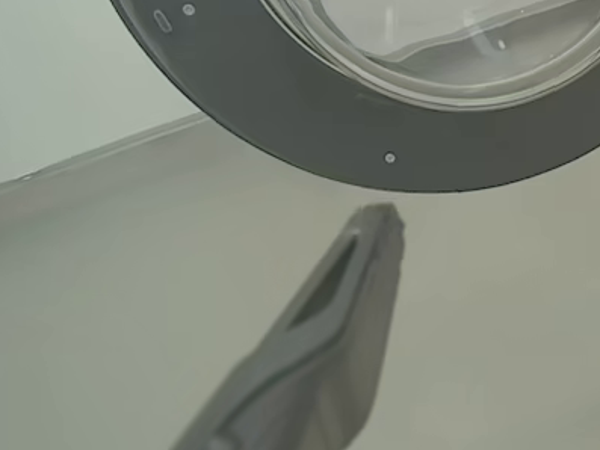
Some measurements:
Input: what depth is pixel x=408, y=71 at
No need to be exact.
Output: 48 centimeters, roughly.
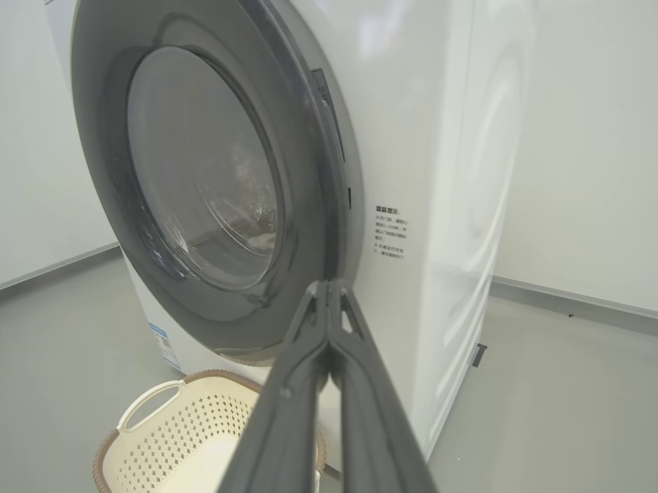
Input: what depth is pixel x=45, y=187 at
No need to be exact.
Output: 112 centimeters, roughly.
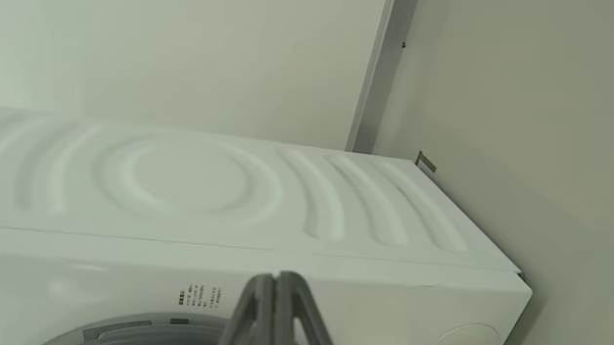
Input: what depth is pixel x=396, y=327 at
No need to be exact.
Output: 60 centimeters, roughly.
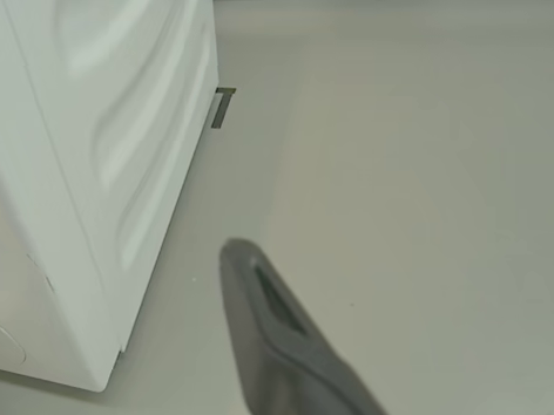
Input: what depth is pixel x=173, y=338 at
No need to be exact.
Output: 51 centimeters, roughly.
